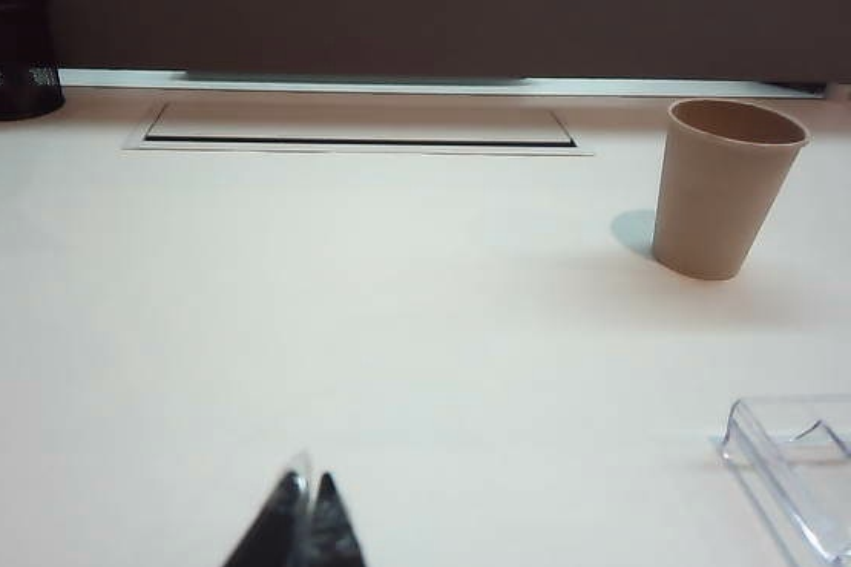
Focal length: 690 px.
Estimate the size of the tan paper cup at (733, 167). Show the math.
True span ~ 11.0 cm
Endpoints: (720, 279), (741, 103)
Apparent span = sqrt((741 - 720)**2 + (279 - 103)**2) = 177 px
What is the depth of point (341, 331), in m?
0.376
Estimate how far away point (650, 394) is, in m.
0.341
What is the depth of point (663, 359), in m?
0.364
